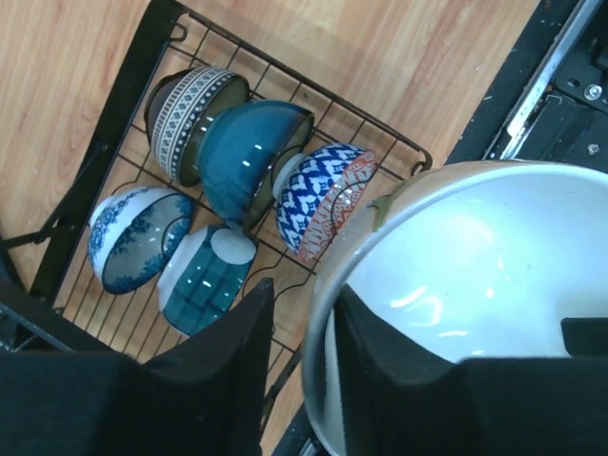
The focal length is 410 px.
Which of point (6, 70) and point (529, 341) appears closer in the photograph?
point (529, 341)

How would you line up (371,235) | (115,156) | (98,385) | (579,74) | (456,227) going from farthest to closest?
(115,156)
(579,74)
(456,227)
(371,235)
(98,385)

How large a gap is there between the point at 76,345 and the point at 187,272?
0.129 m

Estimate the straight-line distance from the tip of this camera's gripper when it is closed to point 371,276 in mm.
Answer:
29

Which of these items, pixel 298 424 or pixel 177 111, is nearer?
pixel 177 111

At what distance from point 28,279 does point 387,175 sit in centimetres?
45.8

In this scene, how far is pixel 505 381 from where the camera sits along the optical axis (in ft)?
0.107

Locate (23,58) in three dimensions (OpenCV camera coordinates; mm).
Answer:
(-316, -191, 458)

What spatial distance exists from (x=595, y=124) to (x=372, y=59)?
0.707 feet

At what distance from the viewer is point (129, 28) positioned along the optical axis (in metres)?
0.434

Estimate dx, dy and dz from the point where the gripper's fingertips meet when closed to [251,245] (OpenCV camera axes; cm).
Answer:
(-4.7, -0.4, 22.5)

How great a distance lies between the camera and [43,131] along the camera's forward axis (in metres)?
0.472

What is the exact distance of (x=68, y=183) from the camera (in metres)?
0.479

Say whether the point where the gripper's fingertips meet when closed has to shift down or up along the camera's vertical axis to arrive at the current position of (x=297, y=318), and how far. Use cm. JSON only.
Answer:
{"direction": "down", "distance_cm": 8.3}

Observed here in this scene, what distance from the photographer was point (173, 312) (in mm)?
355

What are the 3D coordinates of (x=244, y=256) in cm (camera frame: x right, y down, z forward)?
(-5.2, 2.6, 36.3)

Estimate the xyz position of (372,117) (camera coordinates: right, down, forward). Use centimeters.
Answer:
(6.6, -10.6, 39.4)

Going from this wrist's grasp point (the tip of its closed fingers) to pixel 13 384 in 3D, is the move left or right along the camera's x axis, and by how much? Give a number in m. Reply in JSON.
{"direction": "left", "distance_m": 0.022}

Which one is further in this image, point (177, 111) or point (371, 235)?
point (177, 111)

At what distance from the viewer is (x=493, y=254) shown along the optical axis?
0.520 ft

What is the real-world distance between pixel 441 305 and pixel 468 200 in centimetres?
4.5

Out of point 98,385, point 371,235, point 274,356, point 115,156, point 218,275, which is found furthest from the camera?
point 274,356

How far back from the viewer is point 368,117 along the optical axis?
1.296 ft

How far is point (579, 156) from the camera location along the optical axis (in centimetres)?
38.5

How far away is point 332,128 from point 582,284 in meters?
0.308

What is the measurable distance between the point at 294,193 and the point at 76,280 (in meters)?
0.325

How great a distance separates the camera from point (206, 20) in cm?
37.8
